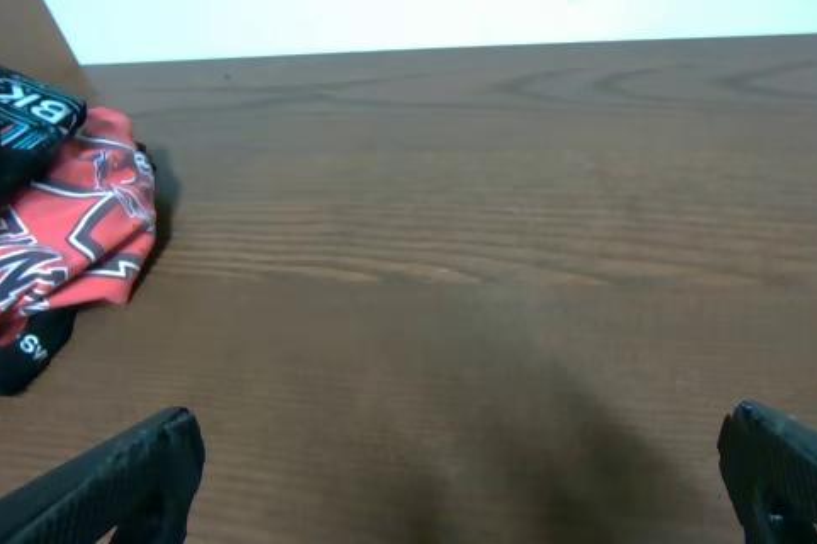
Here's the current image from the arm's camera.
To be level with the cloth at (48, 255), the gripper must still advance 212 millimeters.
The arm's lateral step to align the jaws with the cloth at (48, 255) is 242 millimeters to the left.
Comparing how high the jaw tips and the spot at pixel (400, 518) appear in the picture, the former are higher.
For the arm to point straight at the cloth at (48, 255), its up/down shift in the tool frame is 78 millimeters down.
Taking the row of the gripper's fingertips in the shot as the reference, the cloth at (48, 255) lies above it.
